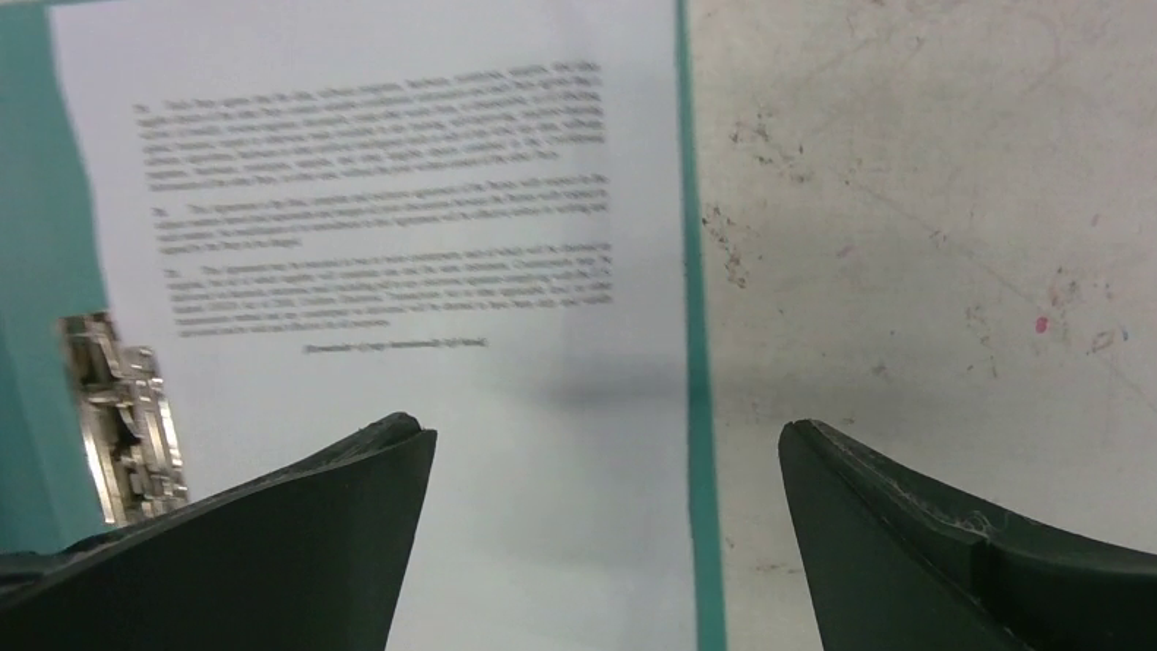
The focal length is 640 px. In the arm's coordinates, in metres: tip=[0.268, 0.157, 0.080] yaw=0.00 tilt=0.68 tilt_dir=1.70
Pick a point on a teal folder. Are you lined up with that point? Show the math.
Teal folder: pixel (49, 266)
Where the gripper would land, going straight down: (628, 362)
Offset right in the image: about -0.215 m
Offset up in the image: about 0.031 m
Image right, in the arm's axes = (cos(yaw), sin(yaw)) = (cos(0.00), sin(0.00)) = (1.000, 0.000)
Image up, in the arm's axes = (-sin(yaw), cos(yaw)) = (0.000, 1.000)
Move = offset right * image right + offset up * image up = -0.215 * (1.000, 0.000) + 0.031 * (0.000, 1.000) = (-0.215, 0.031) m
New position = tip + move = (0.268, 0.157) + (-0.215, 0.031) = (0.053, 0.188) m
Length of the move = sqrt((-0.215)^2 + 0.031^2) = 0.217 m
Lined up (within 0.02 m)? 0.217 >= 0.02, so no
